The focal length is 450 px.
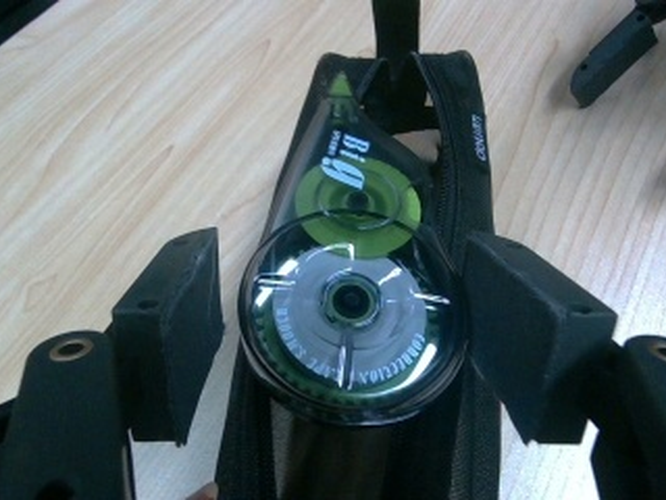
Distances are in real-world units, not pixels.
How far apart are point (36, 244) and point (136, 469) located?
12.9cm

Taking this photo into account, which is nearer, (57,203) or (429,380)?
(429,380)

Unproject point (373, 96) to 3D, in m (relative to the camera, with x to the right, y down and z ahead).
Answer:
(0.015, -0.059, 0.175)

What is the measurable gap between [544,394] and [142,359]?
6.5cm

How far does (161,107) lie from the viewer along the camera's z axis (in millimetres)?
264

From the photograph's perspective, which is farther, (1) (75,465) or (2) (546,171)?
(2) (546,171)

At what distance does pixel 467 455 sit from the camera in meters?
0.105

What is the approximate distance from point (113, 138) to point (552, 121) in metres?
0.239

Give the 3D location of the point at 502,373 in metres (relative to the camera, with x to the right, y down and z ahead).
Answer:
(0.032, 0.023, 0.087)

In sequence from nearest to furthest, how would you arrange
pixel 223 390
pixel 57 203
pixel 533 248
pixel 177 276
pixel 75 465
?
pixel 75 465
pixel 177 276
pixel 223 390
pixel 533 248
pixel 57 203

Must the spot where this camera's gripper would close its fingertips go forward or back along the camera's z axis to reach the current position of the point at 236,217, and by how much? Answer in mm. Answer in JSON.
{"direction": "forward", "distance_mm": 106}

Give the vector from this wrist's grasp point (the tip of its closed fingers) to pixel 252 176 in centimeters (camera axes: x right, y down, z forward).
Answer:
(-4.4, -4.5, 11.9)

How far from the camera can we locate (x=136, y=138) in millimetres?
252

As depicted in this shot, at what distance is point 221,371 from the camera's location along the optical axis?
183mm

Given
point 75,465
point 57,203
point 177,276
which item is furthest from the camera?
point 57,203

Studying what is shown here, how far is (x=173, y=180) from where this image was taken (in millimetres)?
235

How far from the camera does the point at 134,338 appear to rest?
68mm

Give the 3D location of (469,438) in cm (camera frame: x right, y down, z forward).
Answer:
(3.1, 4.4, 10.7)

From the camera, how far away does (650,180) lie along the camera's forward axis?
0.213 meters

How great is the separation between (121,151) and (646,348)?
25.4 centimetres

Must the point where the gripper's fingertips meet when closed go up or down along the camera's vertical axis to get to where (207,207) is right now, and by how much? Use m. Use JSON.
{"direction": "up", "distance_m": 0.028}

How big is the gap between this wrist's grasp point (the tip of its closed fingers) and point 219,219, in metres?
0.123

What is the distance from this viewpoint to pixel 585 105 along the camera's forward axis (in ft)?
0.763

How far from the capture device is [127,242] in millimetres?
217

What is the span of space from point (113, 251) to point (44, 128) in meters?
0.114

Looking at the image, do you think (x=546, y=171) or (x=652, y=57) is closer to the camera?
(x=546, y=171)

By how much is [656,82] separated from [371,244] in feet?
0.763
